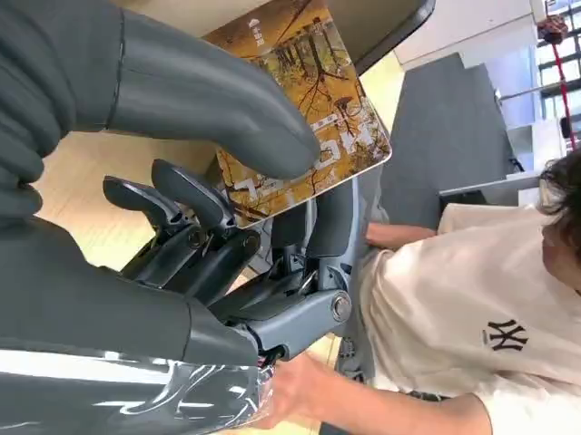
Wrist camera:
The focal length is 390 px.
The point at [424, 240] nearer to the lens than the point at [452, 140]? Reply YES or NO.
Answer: YES
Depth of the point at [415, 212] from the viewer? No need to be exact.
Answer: 258 cm
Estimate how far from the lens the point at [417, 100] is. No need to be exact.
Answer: 283 cm
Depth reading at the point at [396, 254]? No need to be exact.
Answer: 86 cm
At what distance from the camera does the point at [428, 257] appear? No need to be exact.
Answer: 83 cm
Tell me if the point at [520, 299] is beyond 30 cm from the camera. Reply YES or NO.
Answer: YES
